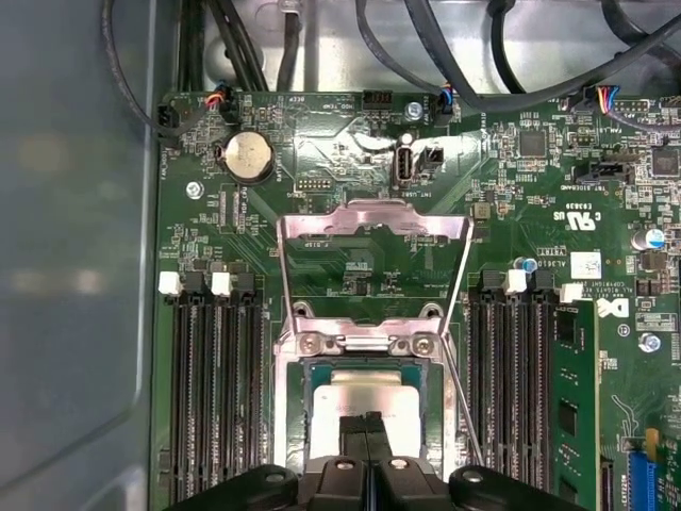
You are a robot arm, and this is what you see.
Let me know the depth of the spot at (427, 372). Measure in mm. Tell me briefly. Roughly 174 millimeters.
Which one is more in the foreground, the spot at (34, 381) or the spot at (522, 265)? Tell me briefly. The spot at (34, 381).
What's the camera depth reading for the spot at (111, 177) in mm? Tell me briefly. 150 millimeters from the camera.
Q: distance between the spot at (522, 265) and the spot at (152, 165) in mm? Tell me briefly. Straight line: 161 millimeters.
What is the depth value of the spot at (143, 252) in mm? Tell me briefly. About 173 millimeters.
